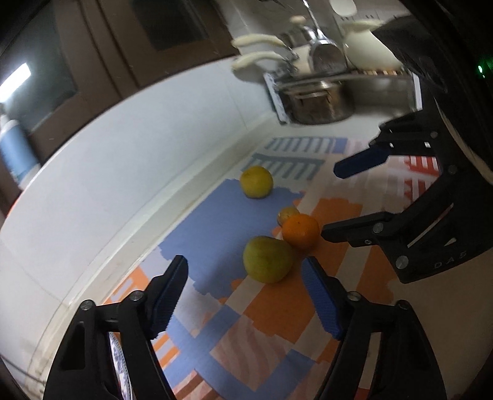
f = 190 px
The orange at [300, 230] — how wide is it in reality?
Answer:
4.0 cm
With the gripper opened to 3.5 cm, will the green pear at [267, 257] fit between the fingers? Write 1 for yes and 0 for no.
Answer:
0
